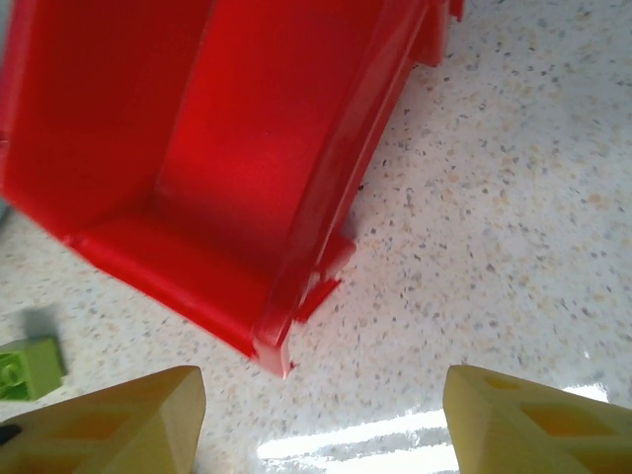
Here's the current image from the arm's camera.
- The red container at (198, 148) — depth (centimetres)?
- 19 centimetres
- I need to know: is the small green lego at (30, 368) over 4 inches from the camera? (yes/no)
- yes
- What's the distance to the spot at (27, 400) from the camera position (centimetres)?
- 23 centimetres
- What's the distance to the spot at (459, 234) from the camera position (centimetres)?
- 17 centimetres
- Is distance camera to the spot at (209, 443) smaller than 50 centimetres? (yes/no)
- yes
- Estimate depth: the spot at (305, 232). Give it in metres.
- 0.10 metres
